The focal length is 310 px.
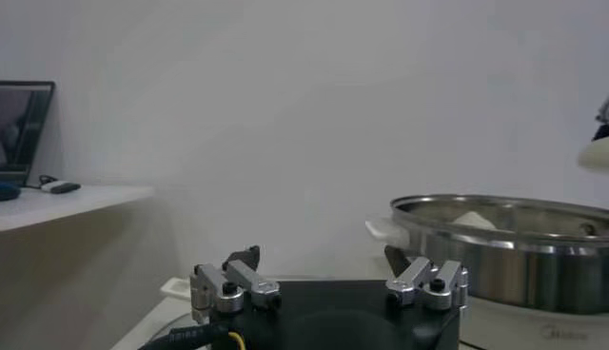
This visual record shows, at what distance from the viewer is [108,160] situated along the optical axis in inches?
28.10

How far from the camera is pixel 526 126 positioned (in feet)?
2.241

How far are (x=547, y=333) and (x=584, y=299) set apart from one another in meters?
0.046

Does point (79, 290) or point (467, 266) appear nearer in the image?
point (467, 266)

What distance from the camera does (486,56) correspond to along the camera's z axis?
2.205ft

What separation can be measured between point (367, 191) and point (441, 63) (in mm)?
319

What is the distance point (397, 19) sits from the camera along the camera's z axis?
2.197 feet

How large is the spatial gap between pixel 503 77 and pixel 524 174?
0.218 metres

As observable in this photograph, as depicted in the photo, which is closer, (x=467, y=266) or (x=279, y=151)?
(x=467, y=266)

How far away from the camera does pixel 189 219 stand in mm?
723

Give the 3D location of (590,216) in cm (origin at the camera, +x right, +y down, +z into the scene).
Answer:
(40.2, 5.1, 43.7)

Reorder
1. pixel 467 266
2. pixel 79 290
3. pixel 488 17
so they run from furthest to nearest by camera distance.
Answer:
pixel 79 290 > pixel 488 17 > pixel 467 266

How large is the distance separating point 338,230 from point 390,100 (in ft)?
1.021

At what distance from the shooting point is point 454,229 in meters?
0.328

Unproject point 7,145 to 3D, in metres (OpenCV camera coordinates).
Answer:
(-0.627, -0.072, 0.656)

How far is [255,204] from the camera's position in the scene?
28.16 inches

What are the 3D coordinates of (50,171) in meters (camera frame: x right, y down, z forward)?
(-0.584, -0.020, 0.715)

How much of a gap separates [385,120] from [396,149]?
6.9cm

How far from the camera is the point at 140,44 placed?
2.258 feet

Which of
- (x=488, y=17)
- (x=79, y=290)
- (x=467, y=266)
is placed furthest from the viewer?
(x=79, y=290)

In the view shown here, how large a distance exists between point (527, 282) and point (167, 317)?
21.54 inches

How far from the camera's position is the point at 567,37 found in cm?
66.5
